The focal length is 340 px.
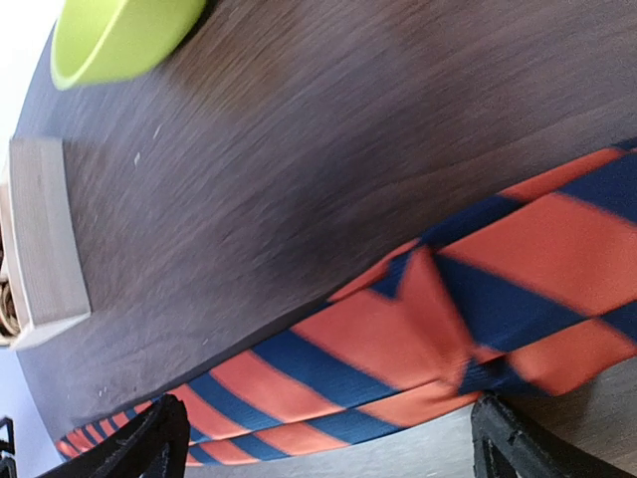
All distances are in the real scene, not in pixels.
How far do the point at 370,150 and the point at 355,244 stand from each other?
31 millimetres

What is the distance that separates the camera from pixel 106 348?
0.710 feet

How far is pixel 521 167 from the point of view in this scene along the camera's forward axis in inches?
3.30

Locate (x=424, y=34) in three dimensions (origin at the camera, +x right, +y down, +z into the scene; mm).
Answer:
(32, -65, 92)

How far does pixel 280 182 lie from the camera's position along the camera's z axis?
0.12 metres

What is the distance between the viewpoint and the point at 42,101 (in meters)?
0.28

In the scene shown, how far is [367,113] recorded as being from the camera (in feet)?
0.34

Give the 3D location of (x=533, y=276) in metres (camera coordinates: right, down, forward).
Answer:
(0.052, 0.010, 0.071)

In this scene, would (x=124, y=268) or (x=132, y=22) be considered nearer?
(x=132, y=22)

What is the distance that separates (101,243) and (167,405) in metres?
0.17

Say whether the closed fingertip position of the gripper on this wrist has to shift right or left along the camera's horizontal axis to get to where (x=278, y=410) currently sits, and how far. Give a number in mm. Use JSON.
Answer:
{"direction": "left", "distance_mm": 19}

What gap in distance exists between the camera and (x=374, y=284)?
99 mm

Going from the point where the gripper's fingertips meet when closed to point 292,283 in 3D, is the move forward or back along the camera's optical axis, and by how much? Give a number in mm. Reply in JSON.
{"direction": "forward", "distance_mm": 32}

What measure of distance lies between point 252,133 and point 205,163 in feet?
0.09

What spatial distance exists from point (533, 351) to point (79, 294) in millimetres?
288

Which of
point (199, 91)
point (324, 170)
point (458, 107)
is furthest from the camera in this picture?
point (199, 91)

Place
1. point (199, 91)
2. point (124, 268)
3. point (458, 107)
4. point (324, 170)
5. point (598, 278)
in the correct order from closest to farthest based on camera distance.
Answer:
1. point (598, 278)
2. point (458, 107)
3. point (324, 170)
4. point (199, 91)
5. point (124, 268)

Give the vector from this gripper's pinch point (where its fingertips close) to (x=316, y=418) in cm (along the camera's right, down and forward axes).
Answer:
(-0.4, 1.2, 2.0)

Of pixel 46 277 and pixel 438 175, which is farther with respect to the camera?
pixel 46 277

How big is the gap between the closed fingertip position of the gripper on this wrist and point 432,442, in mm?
44

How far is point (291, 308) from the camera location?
125 mm

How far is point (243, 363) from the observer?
0.13 metres

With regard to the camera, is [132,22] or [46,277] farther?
[46,277]

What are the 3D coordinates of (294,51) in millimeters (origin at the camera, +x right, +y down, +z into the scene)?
(-11, -70, 115)

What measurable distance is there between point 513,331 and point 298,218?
0.260ft

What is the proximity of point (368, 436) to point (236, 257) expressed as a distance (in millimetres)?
87

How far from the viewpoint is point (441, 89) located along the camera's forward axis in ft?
0.30
